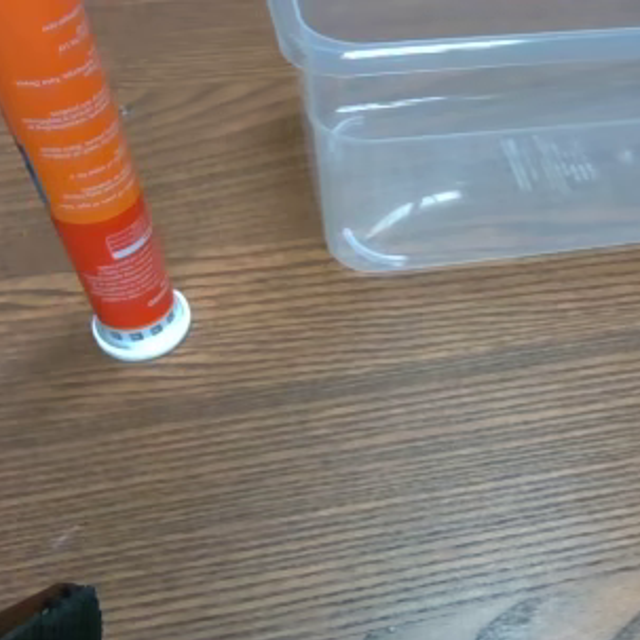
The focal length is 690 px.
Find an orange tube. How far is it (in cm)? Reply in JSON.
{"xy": [30, 34], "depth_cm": 15.5}
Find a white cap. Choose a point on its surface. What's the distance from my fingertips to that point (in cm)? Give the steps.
Where the fingertips would meet: at (417, 625), depth ≈ 9.5 cm
White cap: at (142, 345), depth ≈ 24.0 cm
Ahead = object depth - fingertip depth = 24.0 - 9.5 = 14.5 cm
Right of the fingertips ≈ -9.8 cm
Down from the fingertips ≈ -4.7 cm
Distance = √(ahead² + right² + down²) = √(14.5² + (-9.8)² + (-4.7)²) = 18.1 cm
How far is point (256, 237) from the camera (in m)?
0.28
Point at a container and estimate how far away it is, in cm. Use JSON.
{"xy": [533, 125], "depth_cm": 22.4}
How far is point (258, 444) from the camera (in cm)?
22.7
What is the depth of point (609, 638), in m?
0.20
